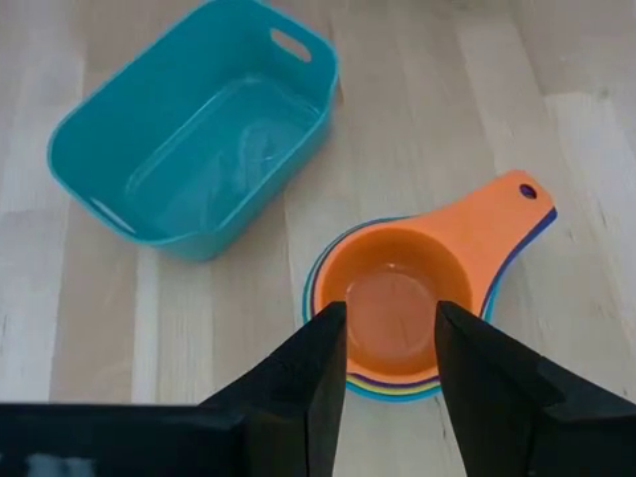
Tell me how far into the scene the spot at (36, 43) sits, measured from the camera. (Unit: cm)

Roughly 35.2 cm.

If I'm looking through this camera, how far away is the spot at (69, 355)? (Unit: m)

The camera is 0.258 m from the spot at (69, 355).

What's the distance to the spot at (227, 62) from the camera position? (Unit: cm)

I'd estimate 29.4 cm.

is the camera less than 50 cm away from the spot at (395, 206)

Yep

